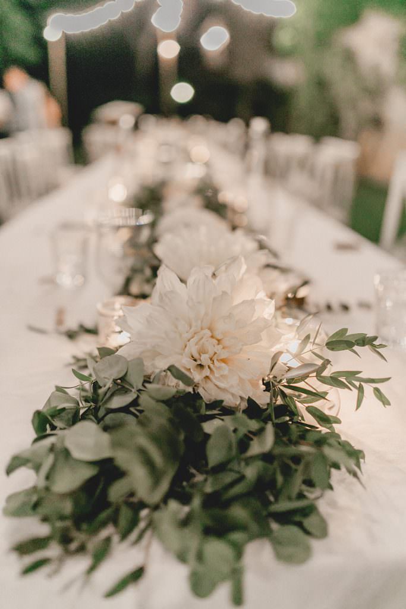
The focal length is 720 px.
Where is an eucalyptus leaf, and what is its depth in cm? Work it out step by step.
Position in the image: (69, 473)
Edge pixels: (49, 479), (96, 465)
Size in pixels = √((96 − 49)² + (479 − 465)²) = 49 px
Physical size ≈ 4.2 cm
Distance = focal length × physical size / size in pixels = 720 × 4.2 / 49 = 61.7 cm
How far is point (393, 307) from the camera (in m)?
0.943
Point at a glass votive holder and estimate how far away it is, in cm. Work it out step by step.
Position in the image: (70, 254)
Edge pixels: (70, 222), (70, 287)
Size in pixels = 287 − 222 = 65 px
Physical size ≈ 10.8 cm
Distance = focal length × physical size / size in pixels = 720 × 10.8 / 65 = 119.6 cm
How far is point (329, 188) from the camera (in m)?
3.118
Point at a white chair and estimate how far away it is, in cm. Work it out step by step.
Position in the image: (335, 175)
Edge pixels: (335, 137), (337, 219)
Size in pixels = √((337 − 335)² + (219 − 137)²) = 82 px
Physical size ≈ 35.3 cm
Distance = focal length × physical size / size in pixels = 720 × 35.3 / 82 = 310.0 cm
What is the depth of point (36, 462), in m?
0.626
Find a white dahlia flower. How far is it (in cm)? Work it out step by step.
Position in the image: (207, 332)
Edge pixels: (127, 307), (271, 356)
Size in pixels = √((271 − 127)² + (356 − 307)²) = 152 px
Physical size ≈ 14.4 cm
Distance = focal length × physical size / size in pixels = 720 × 14.4 / 152 = 68.2 cm
